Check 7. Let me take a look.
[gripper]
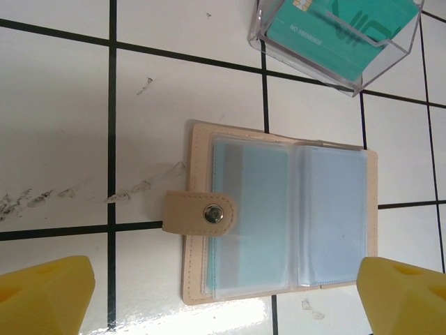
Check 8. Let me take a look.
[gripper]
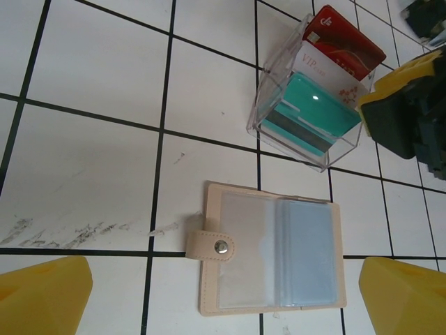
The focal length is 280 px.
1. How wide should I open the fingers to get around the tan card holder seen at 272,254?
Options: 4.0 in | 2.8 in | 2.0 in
4.0 in
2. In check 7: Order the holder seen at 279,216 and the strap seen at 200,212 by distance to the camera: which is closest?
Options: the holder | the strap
the strap
